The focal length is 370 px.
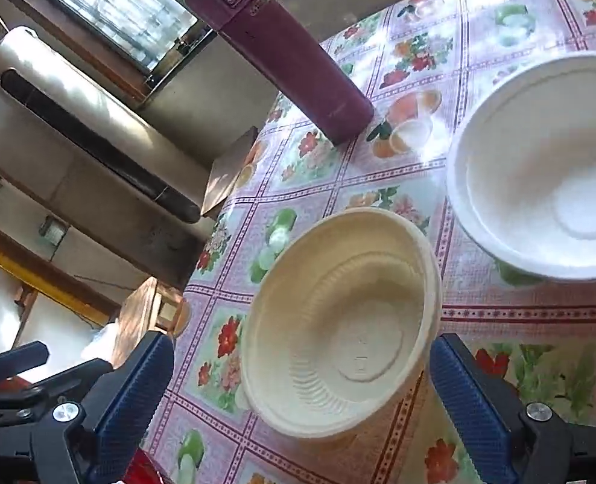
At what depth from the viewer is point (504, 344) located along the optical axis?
171mm

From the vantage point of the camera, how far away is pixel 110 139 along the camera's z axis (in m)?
1.632

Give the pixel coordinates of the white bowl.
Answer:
(582,166)

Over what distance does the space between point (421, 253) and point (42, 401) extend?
19.7 cm

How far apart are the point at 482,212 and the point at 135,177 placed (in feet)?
6.183

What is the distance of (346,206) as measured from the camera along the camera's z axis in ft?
1.070

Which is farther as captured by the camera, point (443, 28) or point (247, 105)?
point (247, 105)

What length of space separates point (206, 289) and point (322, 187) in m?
0.171

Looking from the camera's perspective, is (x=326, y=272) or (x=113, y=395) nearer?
(x=113, y=395)

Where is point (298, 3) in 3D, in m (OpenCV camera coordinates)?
(0.001, -0.840, 1.121)

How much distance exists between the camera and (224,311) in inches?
14.74

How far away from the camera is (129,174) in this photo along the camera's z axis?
1764mm

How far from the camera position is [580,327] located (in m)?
0.143

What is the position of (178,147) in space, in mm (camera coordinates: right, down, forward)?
(-659, -517, 1932)

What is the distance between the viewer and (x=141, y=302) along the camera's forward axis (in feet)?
4.354

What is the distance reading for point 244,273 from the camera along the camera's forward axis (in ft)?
1.266

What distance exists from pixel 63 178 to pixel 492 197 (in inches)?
88.23

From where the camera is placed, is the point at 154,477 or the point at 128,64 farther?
the point at 128,64
